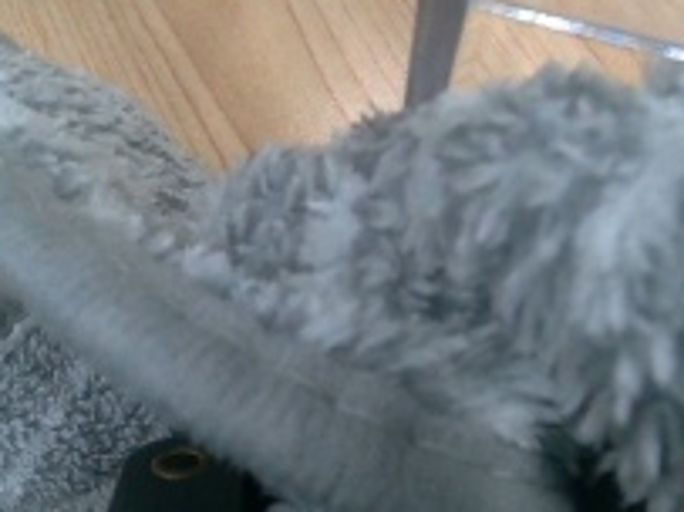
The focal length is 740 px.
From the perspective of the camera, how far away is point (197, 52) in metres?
0.143

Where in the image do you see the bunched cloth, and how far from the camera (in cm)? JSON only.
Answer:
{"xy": [645, 267], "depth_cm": 6.6}

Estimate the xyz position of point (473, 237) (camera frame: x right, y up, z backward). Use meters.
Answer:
(0.013, 0.002, -0.073)

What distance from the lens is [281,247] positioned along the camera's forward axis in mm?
79

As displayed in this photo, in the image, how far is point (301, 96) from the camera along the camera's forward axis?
0.139m

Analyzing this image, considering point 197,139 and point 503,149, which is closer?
point 503,149

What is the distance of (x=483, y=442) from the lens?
72 mm

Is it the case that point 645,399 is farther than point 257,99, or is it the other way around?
point 257,99

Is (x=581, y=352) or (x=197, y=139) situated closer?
(x=581, y=352)

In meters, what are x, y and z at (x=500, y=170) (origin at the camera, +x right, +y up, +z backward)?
(0.015, 0.008, -0.073)

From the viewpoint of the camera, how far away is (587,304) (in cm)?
6.8

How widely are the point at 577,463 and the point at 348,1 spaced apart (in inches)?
4.12

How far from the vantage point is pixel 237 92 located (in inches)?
5.48

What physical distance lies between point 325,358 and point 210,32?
0.300ft

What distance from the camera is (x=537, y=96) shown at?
0.075 m

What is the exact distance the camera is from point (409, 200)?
76mm
